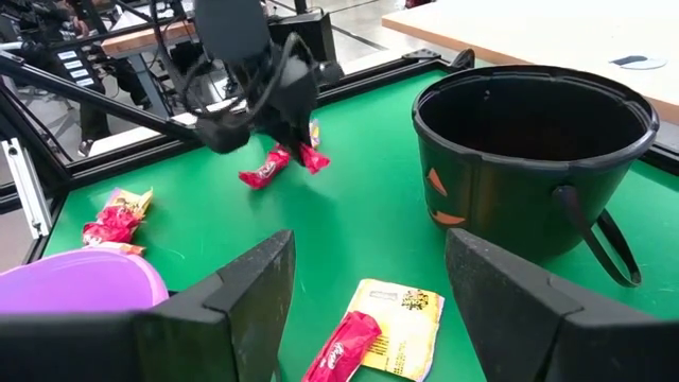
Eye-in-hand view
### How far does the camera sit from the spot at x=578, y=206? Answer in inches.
About 9.4 in

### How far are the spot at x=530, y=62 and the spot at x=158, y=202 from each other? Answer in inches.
About 25.9 in

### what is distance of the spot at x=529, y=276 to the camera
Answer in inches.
About 2.9 in

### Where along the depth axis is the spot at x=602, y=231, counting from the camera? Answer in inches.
About 13.1 in

